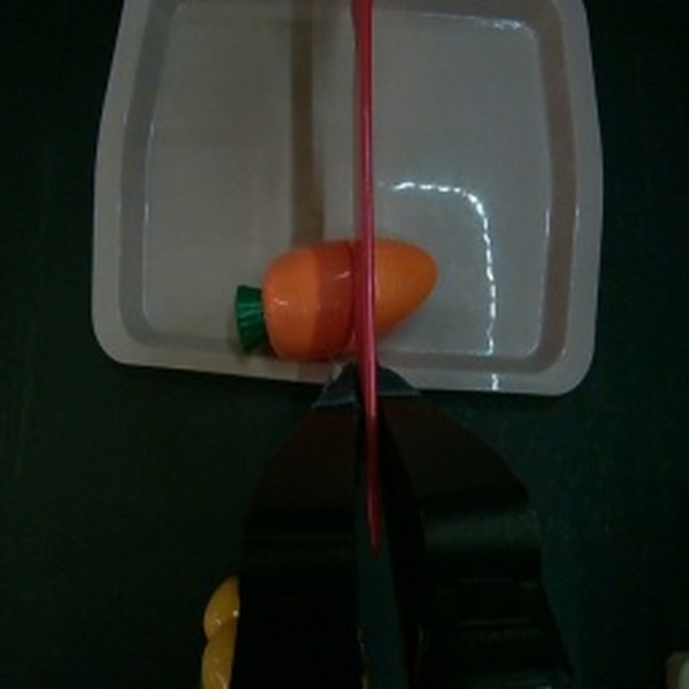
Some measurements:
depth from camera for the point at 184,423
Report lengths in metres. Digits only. 0.169
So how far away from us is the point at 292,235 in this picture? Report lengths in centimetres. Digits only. 18.0
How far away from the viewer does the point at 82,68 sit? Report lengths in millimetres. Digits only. 189
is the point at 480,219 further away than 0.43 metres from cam No
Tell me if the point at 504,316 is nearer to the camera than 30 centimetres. Yes
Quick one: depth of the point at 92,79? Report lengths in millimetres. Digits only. 189
